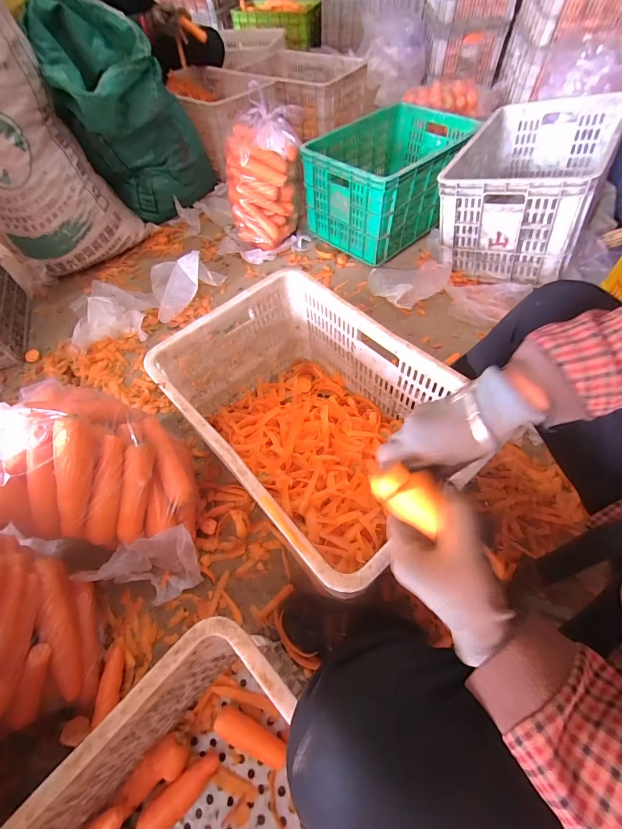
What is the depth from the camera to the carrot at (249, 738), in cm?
50.9
